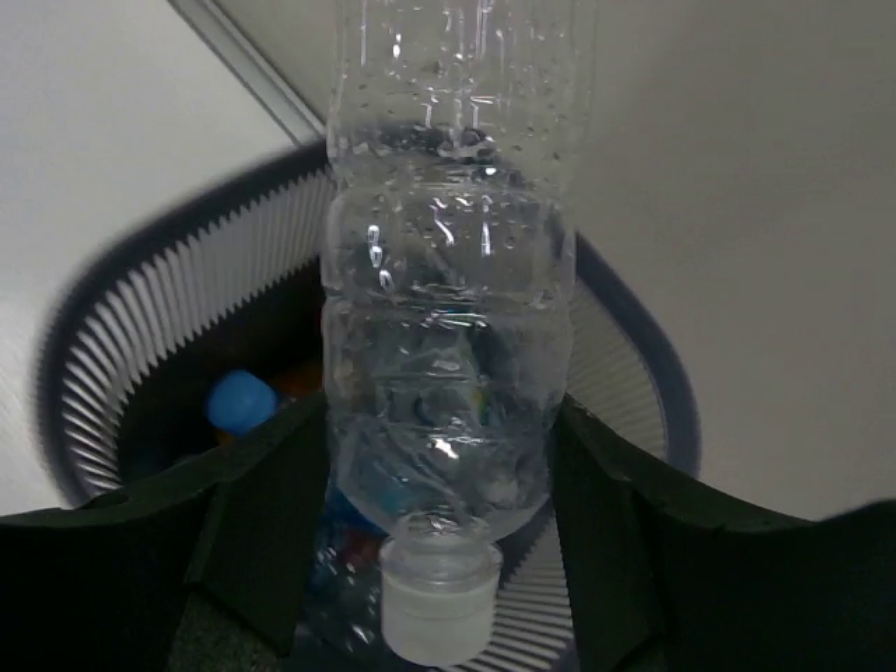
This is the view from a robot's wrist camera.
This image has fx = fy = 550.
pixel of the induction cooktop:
no induction cooktop visible
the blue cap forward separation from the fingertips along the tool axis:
0.076 metres
